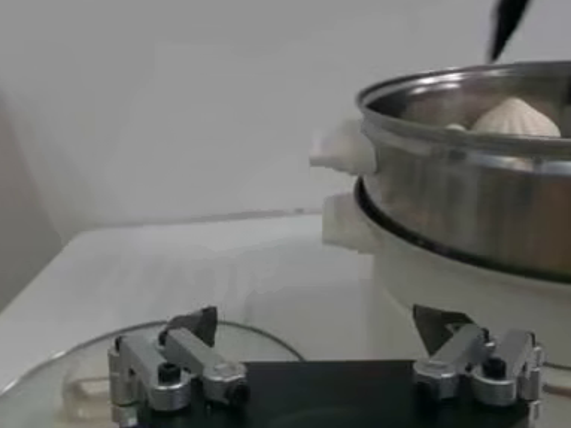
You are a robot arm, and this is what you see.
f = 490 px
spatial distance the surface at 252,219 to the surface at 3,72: 39.6 cm
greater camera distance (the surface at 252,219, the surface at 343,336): The surface at 252,219
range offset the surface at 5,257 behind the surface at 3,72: 10.1 cm
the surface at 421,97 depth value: 43.3 cm
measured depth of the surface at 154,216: 73.6 cm
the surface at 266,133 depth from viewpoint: 68.5 cm
